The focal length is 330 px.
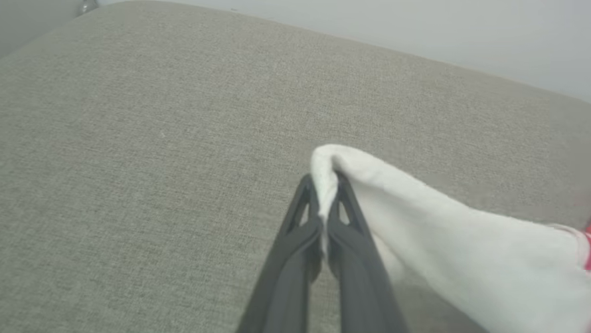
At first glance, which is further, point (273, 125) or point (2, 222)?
point (273, 125)

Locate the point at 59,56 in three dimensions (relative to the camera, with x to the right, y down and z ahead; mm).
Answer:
(-219, -103, 326)

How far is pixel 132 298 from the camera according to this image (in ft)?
0.579

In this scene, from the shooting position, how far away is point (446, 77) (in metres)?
0.376

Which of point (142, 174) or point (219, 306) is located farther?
point (142, 174)

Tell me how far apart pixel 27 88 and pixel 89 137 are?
94 millimetres

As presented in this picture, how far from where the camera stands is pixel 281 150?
25.0 cm

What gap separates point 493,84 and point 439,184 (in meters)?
0.230

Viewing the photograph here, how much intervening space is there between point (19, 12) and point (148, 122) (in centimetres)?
46.9

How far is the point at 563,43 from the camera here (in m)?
0.493

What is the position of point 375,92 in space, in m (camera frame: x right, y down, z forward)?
(0.080, -0.076, 0.322)

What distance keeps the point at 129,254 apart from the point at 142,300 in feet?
0.092

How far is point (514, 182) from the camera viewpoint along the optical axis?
9.77 inches

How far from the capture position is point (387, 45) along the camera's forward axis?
0.581 meters

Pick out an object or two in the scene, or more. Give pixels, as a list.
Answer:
- white sleeve (447, 248)

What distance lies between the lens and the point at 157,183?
22.2 cm

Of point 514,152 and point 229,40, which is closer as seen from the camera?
point 514,152

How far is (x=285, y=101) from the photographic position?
0.294 m
